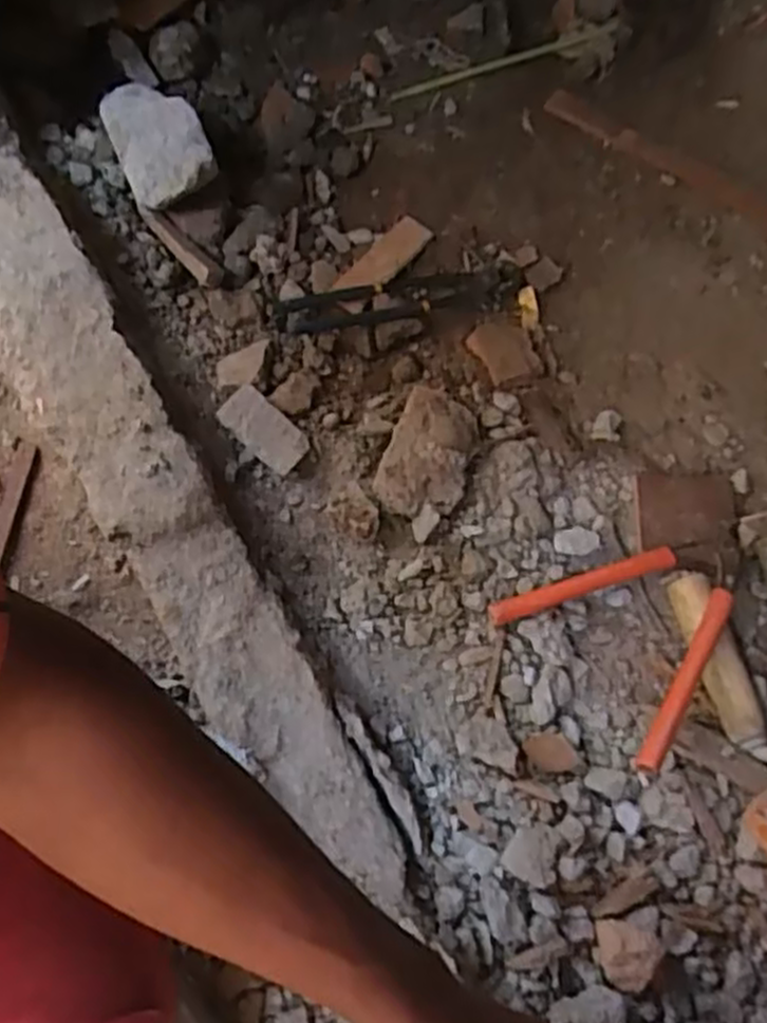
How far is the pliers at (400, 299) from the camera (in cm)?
72.7
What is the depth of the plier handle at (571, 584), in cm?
64.3
